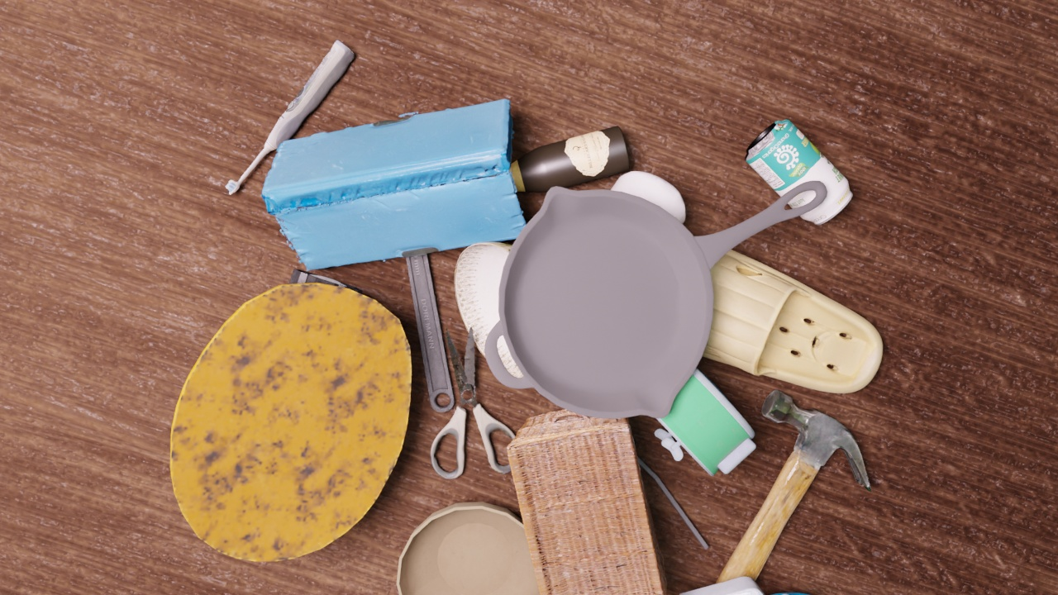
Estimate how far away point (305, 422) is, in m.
0.652
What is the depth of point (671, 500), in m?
0.788
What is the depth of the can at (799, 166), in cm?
74.1
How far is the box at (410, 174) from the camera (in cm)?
72.6
